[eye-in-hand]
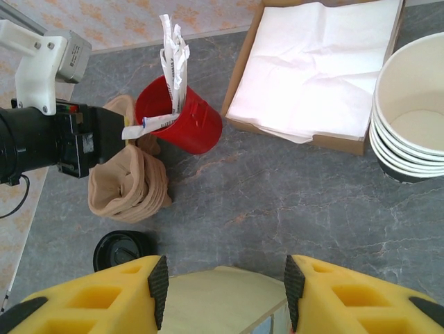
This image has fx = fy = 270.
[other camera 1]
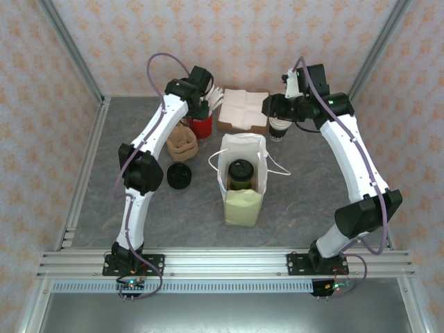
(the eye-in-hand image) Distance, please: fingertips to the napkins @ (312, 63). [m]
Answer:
About 0.368 m.
